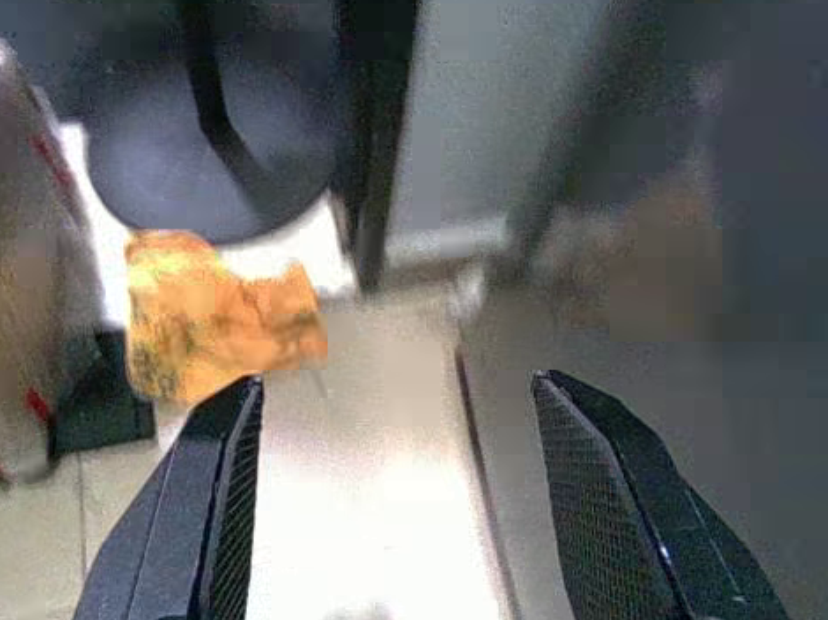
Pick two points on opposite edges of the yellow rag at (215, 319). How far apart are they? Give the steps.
Real size ≈ 21.7 cm
Edge pixels: (125, 321), (318, 318)
Apparent size = √((318 - 125)² + (321 - 318)²) = 193 px
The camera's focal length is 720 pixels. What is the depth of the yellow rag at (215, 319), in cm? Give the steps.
Distance = focal length · real size / apparent size = 720 · 21.7 / 193 = 81.0 cm
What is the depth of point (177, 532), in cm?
7.7
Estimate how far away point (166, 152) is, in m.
0.908
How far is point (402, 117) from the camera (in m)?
0.637
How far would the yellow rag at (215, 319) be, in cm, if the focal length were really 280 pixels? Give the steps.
Distance = focal length · real size / apparent size = 280 · 21.7 / 193 = 31.5 cm
